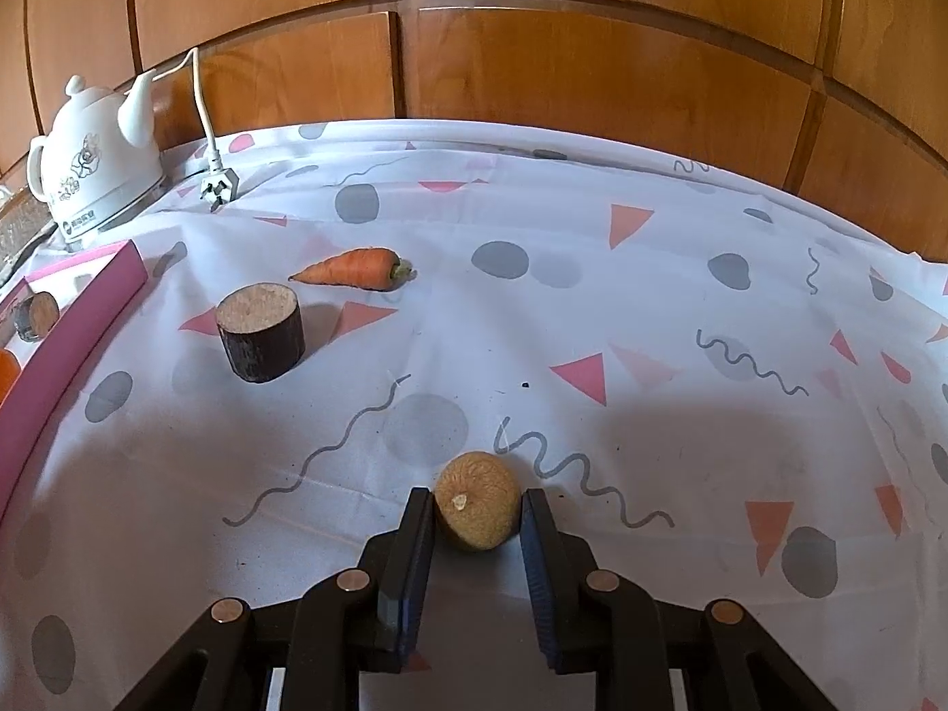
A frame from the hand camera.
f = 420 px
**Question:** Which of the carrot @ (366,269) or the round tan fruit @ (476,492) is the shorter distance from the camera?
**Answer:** The round tan fruit.

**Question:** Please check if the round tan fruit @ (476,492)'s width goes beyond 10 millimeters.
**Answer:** Yes.

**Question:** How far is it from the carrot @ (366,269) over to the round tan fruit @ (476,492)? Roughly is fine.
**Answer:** Roughly 125 millimeters.

